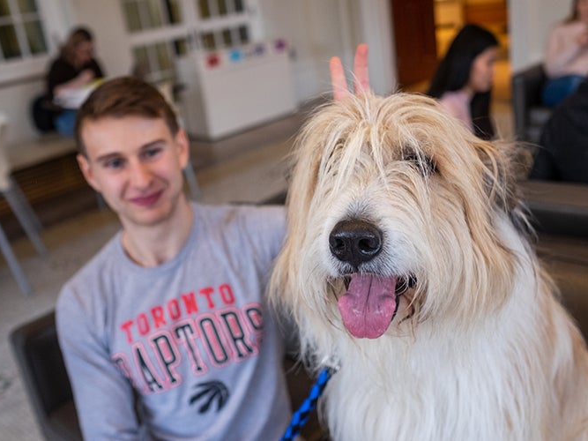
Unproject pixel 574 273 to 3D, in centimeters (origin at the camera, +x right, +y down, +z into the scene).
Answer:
(66, 13, 138)

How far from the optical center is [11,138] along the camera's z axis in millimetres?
5681

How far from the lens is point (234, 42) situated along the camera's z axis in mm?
7966

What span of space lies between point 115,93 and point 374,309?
81 centimetres

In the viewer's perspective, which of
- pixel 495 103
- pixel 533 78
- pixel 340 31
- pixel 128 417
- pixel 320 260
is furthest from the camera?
pixel 340 31

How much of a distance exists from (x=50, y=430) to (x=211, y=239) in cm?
61

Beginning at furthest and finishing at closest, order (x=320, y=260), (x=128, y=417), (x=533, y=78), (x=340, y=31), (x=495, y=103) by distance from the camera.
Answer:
(x=340, y=31), (x=495, y=103), (x=533, y=78), (x=128, y=417), (x=320, y=260)

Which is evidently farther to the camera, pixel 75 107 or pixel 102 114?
pixel 75 107

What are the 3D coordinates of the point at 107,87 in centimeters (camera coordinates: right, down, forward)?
(-45, -32, 141)

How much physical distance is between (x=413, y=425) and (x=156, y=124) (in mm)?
884

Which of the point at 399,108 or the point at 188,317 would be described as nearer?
the point at 399,108

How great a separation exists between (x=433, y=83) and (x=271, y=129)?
4.11 meters

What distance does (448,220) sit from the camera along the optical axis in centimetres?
102

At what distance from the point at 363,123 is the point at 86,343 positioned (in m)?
0.78

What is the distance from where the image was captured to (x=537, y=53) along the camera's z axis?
21.2 ft

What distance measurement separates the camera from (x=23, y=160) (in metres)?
4.79

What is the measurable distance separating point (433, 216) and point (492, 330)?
0.26m

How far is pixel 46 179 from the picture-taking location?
5.06 m

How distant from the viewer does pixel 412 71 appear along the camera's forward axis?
8.28m

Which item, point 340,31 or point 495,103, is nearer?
point 495,103

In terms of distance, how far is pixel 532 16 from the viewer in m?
6.32

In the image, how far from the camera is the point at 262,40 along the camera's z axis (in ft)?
26.2

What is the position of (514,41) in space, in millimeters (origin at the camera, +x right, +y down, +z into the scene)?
(2482, -2020, 6560)
